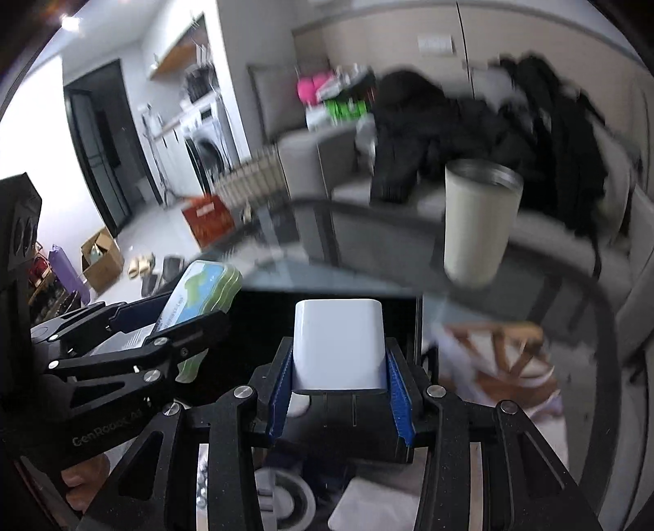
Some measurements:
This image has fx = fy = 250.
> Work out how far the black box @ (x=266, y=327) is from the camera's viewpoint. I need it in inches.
Approx. 9.3 inches
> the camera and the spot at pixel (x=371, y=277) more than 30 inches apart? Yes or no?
No
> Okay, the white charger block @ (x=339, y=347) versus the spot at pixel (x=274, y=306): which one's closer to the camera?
The white charger block @ (x=339, y=347)
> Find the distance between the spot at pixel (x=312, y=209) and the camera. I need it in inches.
Approx. 19.9 inches
